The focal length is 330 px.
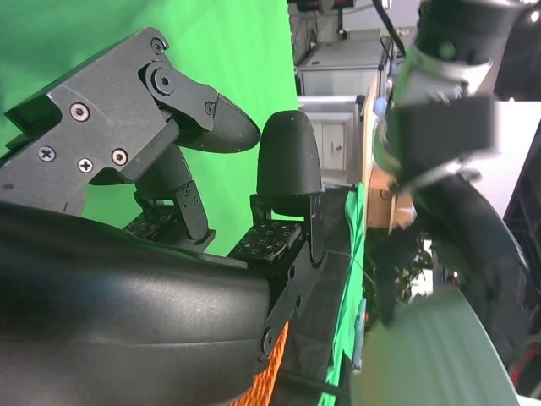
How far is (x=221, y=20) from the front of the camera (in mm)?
402

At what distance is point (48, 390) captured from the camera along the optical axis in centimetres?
6.2

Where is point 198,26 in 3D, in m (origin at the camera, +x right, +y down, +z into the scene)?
(-0.086, -0.194, 0.361)

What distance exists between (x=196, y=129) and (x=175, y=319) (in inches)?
3.36

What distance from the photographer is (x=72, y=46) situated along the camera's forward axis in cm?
22.7

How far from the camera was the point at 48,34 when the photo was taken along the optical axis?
0.212m

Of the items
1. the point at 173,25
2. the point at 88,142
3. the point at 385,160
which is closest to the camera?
the point at 88,142

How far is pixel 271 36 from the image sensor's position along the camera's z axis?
1.826ft

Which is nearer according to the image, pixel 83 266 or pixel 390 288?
pixel 83 266

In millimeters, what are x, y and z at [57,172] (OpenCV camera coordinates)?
(-58, -8, 87)

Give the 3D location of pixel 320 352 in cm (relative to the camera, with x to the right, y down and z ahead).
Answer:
(12.5, 41.4, 90.0)

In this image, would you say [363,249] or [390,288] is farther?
[363,249]

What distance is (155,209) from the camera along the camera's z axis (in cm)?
20.2

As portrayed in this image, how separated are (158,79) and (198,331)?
3.37 inches

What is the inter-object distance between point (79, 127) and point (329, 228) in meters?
1.162

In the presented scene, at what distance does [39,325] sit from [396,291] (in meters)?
0.238

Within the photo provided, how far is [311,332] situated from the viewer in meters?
0.943

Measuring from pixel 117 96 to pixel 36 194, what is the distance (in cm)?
3.9

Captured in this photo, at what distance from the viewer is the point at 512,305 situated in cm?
21.5

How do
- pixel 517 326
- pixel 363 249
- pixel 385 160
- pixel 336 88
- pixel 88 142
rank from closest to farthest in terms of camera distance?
pixel 88 142
pixel 517 326
pixel 385 160
pixel 363 249
pixel 336 88

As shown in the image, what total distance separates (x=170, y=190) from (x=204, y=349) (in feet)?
0.383

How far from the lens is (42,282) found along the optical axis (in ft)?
0.209

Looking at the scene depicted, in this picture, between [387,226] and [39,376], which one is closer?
[39,376]
